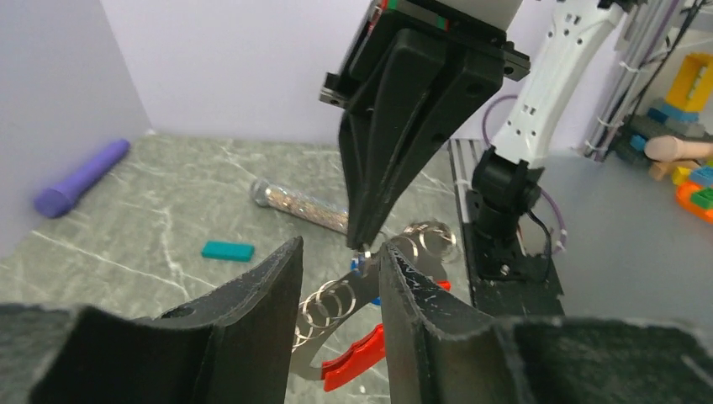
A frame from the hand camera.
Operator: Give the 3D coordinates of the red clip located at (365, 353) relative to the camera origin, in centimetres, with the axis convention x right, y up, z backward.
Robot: (0.7, -10.5, -25.7)
